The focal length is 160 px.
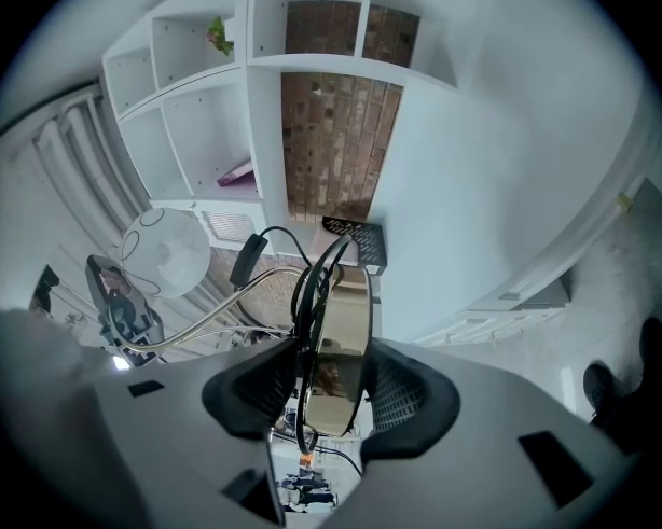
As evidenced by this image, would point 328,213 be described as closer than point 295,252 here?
No

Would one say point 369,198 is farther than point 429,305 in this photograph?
Yes

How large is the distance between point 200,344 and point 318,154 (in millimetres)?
3495

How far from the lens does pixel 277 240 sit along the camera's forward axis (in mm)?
773

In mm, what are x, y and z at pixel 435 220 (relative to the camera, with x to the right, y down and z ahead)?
(269, -113, 369)

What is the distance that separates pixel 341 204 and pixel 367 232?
22.6cm

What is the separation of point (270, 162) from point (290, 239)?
1.275ft

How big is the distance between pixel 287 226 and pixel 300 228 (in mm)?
76

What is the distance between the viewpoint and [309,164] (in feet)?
2.310

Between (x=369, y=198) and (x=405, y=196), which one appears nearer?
(x=405, y=196)

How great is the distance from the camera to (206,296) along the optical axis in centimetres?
193.3

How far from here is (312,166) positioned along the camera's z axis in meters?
0.714

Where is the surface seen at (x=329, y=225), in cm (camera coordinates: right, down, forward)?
(-0.8, -19.5, 79.7)

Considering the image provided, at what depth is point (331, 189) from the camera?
802 mm

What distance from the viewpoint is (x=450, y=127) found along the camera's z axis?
0.278 metres

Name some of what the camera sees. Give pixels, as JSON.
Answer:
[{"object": "black cord", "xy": [312, 278]}]

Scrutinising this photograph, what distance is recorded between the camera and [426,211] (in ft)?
1.348

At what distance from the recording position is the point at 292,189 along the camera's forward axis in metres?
0.825
